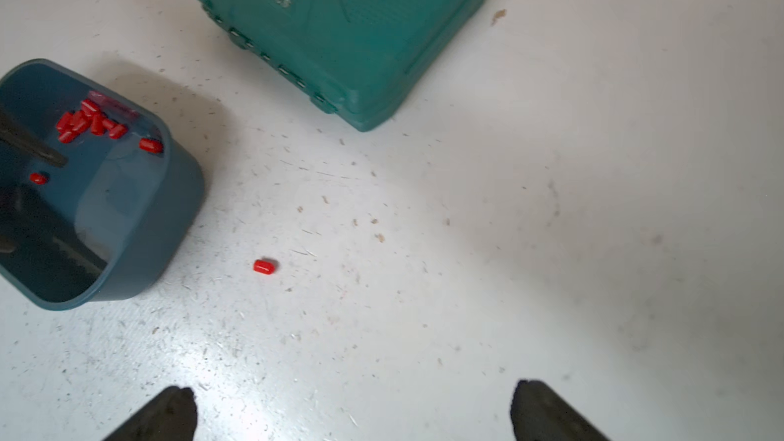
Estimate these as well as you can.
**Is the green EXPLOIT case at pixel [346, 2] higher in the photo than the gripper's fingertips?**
yes

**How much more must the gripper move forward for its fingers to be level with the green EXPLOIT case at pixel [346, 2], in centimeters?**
~26.3 cm

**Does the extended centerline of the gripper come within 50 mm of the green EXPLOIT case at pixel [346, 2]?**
no

